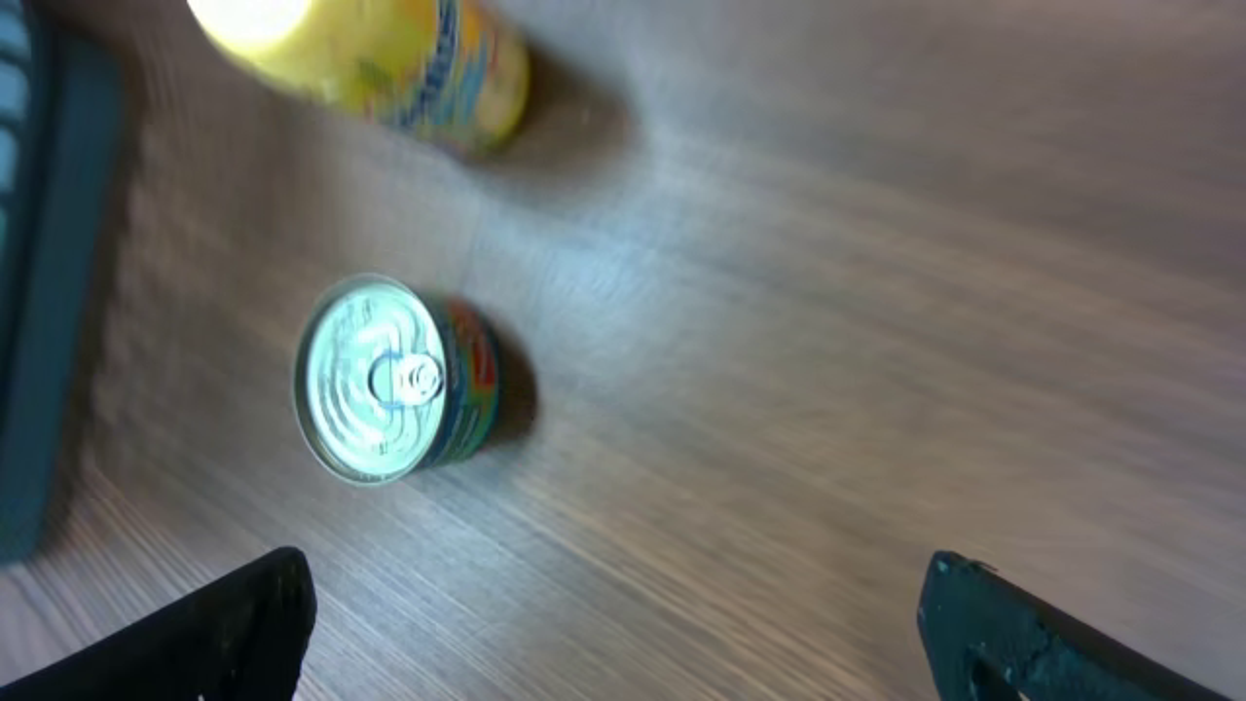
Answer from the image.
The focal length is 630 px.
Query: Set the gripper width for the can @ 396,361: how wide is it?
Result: 8.1 cm.
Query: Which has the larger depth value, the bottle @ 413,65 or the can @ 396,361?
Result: The can.
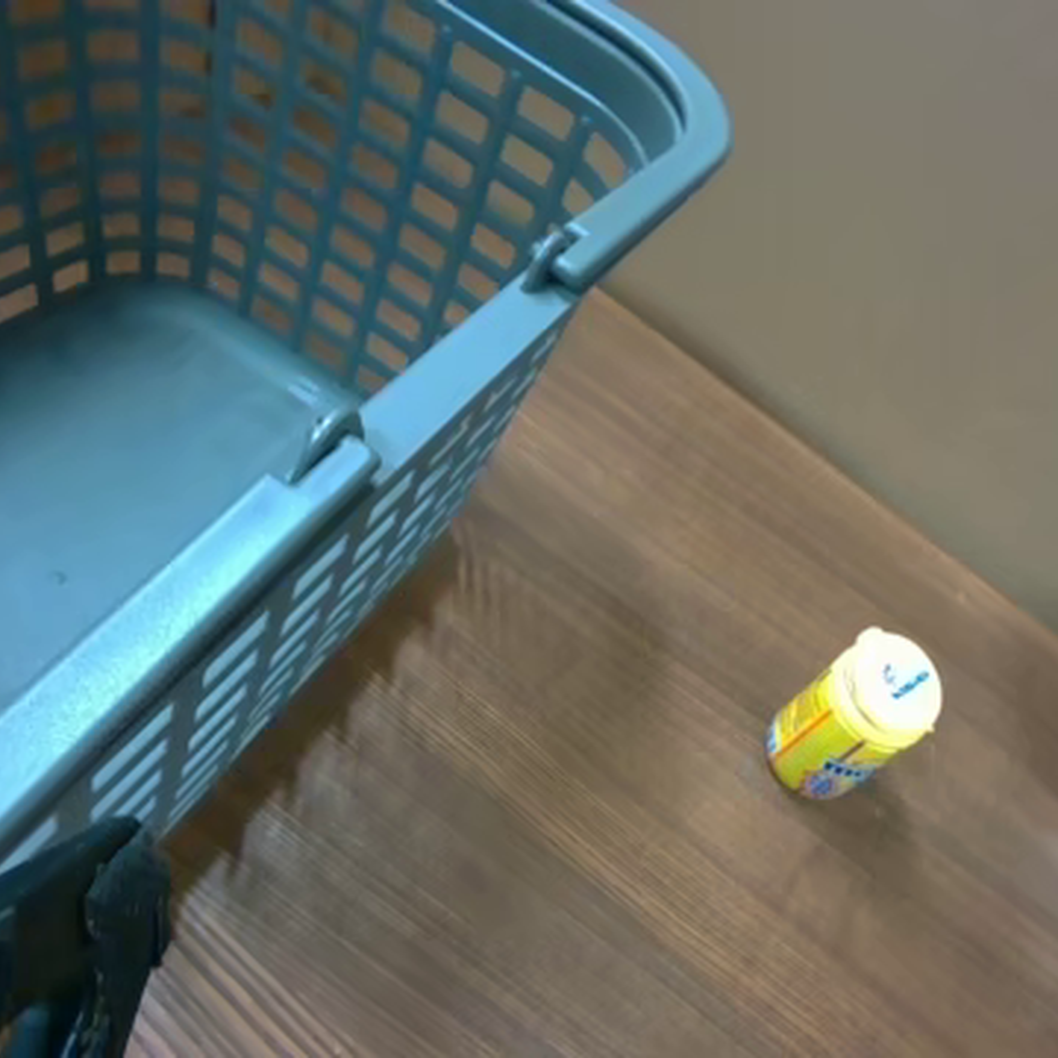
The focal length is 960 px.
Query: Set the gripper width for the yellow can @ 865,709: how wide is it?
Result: 5.2 cm.
